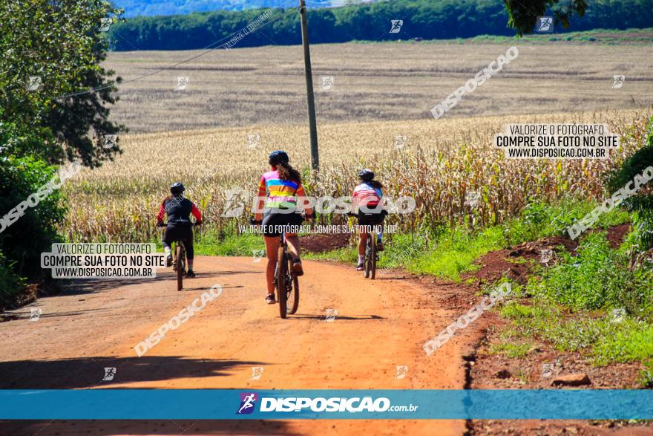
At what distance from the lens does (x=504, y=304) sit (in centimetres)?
1255

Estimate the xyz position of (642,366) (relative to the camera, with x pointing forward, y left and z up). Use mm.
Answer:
(8289, -2999, -1406)

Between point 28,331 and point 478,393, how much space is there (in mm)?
7504

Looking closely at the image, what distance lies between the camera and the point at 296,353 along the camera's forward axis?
938 centimetres

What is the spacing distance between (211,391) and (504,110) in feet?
189

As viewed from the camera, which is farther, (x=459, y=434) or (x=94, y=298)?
(x=94, y=298)

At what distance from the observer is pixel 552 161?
2108 centimetres

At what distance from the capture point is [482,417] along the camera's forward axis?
725 centimetres

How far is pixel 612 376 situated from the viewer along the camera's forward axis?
26.9 ft

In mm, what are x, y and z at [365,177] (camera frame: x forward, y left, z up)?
(16656, -742, 777)

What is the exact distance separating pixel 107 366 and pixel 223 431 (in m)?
3.07

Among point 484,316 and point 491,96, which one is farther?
point 491,96

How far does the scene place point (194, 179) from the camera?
1646 inches

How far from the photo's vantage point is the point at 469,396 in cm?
778

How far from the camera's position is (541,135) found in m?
22.8

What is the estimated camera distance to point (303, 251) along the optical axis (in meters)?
24.8

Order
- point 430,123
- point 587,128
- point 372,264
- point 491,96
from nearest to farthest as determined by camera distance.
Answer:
point 372,264 < point 587,128 < point 430,123 < point 491,96

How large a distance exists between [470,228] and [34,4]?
17.4 metres

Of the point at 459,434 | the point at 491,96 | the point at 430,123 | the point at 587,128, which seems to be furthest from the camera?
the point at 491,96

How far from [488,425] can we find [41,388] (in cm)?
449

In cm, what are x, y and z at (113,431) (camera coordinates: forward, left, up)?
(699, 170, -171)

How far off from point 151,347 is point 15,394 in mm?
1989

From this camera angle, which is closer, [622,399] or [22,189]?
[622,399]
